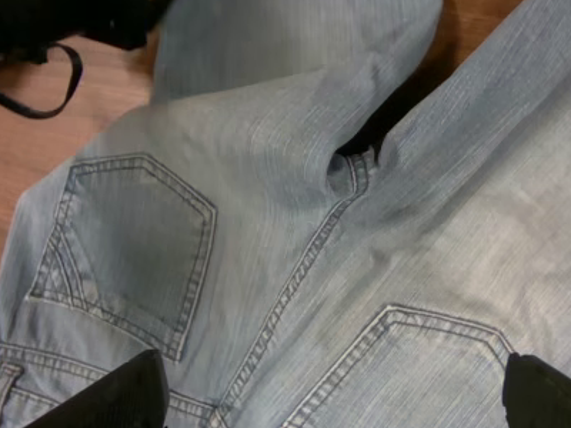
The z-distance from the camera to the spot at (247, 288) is 325 millimetres.
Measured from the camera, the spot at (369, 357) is 292 millimetres away.
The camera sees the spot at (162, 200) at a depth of 356 millimetres.
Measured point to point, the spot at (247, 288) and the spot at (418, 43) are 207 millimetres apart.
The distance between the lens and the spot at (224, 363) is 322 millimetres.
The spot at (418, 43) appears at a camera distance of 311 millimetres.
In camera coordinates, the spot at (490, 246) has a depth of 277 millimetres.
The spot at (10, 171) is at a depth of 405 millimetres.
